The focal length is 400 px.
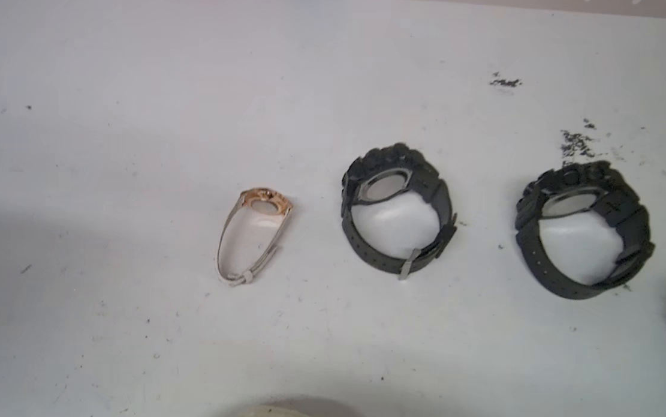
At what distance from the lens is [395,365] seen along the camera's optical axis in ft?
0.78

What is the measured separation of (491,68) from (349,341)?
0.31 meters

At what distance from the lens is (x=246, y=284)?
0.878 ft

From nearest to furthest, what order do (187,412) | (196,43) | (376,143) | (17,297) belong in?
(187,412)
(17,297)
(376,143)
(196,43)

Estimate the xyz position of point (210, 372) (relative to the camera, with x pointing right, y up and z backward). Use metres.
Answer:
(-0.075, -0.092, -0.228)

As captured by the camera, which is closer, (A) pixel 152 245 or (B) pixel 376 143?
(A) pixel 152 245

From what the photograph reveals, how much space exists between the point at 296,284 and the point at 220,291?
0.05 meters

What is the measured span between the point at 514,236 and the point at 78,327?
30.4 cm

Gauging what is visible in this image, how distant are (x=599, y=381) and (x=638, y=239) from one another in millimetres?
91

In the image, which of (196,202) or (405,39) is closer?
(196,202)

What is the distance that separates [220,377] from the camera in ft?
0.74

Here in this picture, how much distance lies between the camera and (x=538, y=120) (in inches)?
15.18

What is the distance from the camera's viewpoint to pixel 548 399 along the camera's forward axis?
230 mm

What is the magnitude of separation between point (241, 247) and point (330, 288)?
0.07 m

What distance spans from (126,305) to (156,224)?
0.07m

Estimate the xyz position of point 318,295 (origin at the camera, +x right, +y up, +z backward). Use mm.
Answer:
(-11, -55, -265)

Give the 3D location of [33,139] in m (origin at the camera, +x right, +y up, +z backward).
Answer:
(-0.276, 0.059, -0.353)

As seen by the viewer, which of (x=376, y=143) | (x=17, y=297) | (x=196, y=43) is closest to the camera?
(x=17, y=297)

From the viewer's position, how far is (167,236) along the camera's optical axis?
29.1 centimetres

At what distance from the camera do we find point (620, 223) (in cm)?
29.5

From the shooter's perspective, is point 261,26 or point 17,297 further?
point 261,26

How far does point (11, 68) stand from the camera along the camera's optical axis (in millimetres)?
424

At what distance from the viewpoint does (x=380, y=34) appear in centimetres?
47.2
